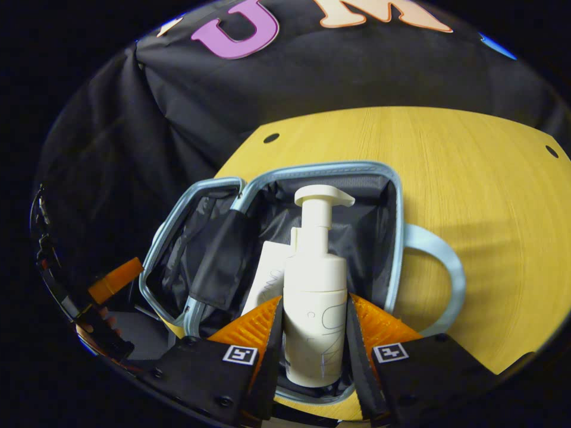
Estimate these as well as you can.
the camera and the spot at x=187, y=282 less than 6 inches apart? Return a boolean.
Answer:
False
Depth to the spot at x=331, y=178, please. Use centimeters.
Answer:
I'd say 23.9 centimeters.
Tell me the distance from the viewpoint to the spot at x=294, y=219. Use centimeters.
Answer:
29.8 centimeters, roughly.
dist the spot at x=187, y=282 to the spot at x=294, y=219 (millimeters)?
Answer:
Close to 229 millimeters.
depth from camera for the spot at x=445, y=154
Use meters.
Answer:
Maybe 0.247 meters.
